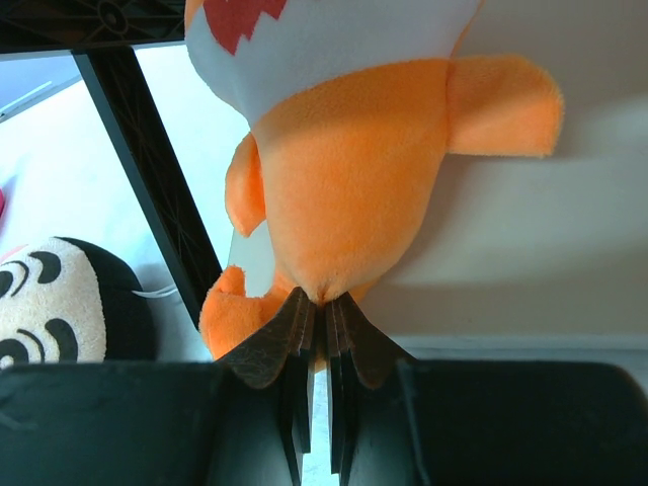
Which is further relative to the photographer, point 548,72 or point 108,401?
point 548,72

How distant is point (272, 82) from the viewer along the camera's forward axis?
0.129 m

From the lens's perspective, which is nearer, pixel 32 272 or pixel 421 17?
pixel 421 17

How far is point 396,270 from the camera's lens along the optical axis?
6.32 inches

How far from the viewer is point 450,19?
0.373 feet

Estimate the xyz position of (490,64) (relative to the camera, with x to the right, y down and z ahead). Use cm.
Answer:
(5.1, -5.4, 12.0)

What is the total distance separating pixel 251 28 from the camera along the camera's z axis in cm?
12.5

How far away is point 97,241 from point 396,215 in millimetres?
304

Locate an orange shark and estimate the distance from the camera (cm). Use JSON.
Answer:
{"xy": [349, 142], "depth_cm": 12.1}

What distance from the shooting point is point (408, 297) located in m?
0.155

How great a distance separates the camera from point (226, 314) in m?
0.132

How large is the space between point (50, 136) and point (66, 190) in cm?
12.5

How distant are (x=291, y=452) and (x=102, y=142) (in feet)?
1.381

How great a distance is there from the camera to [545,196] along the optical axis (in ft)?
0.463

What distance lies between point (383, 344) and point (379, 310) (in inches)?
2.73

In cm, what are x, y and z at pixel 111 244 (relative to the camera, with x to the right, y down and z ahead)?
(-17.2, 0.2, 32.5)

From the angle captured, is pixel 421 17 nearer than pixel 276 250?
Yes

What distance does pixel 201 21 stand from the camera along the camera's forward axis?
0.132 m
